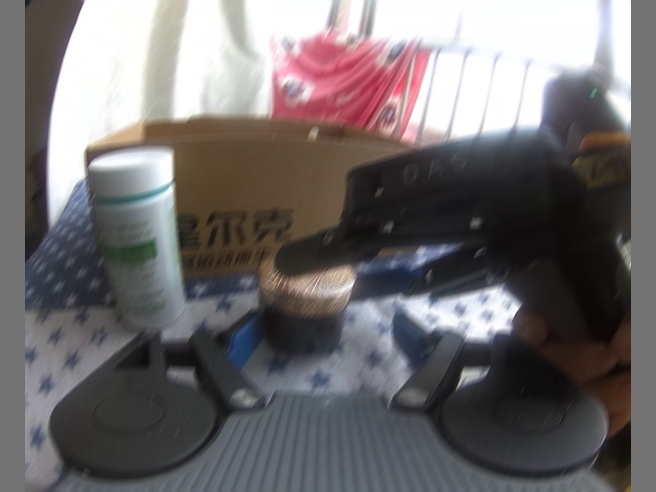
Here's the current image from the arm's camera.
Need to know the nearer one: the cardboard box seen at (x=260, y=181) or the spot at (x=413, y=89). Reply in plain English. The cardboard box seen at (x=260, y=181) is the nearer one.
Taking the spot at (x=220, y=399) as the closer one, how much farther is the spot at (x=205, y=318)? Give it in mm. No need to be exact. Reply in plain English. It's 99 mm deeper.
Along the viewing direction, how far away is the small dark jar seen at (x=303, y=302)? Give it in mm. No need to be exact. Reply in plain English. Somewhere near 128 mm.
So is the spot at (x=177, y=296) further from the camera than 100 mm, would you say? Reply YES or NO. YES
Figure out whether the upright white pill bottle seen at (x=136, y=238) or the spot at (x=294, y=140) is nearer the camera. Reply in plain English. That's the upright white pill bottle seen at (x=136, y=238).
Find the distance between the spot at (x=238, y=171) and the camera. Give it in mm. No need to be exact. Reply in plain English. The camera is 166 mm from the spot at (x=238, y=171).
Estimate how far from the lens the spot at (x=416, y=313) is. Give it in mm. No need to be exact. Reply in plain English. About 192 mm.
